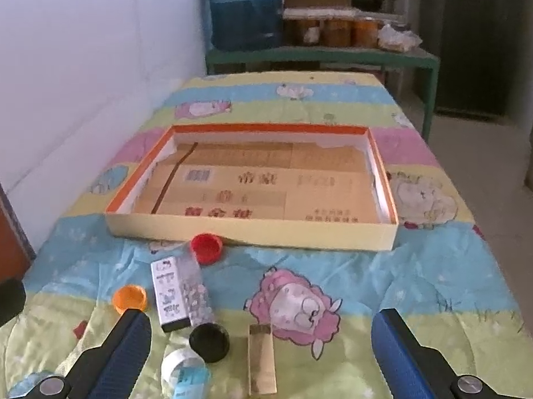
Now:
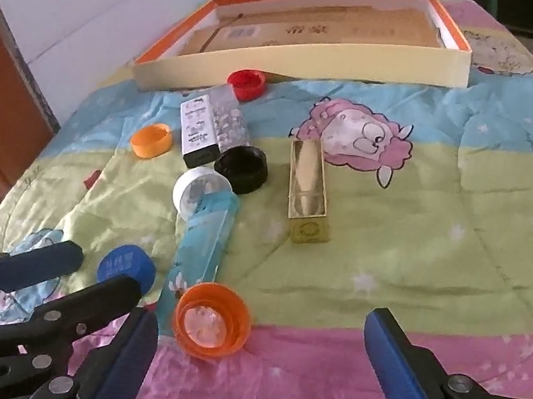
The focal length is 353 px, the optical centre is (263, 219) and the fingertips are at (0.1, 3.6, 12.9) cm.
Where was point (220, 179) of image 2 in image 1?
[196, 358]
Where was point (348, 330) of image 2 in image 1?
out of view
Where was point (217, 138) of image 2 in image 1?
[188, 314]
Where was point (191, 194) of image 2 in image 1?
[176, 370]
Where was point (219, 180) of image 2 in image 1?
[195, 359]
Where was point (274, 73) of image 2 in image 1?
[230, 238]
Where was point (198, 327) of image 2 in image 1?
out of view
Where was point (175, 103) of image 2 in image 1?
[145, 259]
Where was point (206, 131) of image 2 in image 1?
[177, 302]
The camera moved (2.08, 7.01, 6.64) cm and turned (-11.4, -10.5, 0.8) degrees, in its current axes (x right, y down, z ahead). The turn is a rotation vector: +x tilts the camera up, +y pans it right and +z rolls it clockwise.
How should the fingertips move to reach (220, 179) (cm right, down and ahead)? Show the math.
Match in image 1: (196, 358)
Lens distortion: too large to triangulate
Estimated depth ≈ 18.0 cm
Right of the camera = (x - centre x) * depth / focal length = (220 - 263) * 18.0 / 353 = -2.2 cm
Down from the camera = (y - centre y) * depth / focal length = (179 - 219) * 18.0 / 353 = -2.0 cm
From the fingertips = (right, down, depth) - fingertips = (-2.2, -2.0, 18.0) - (0.1, 3.6, 12.9) = (-2.3, -5.6, 5.1) cm
Would the fingertips close on that exact spot? no
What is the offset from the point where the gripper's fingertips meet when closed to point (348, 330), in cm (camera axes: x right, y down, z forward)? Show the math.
Match in image 1: out of view, so can't triangulate
Estimated depth ≈ 13.4 cm
Right of the camera ≈ 3.4 cm
Down from the camera ≈ 4.5 cm
From the fingertips = (right, down, depth) - fingertips = (3.4, 4.5, 13.4) - (0.1, 3.6, 12.9) = (3.3, 0.9, 0.5) cm
Would the fingertips close on that exact spot? maybe
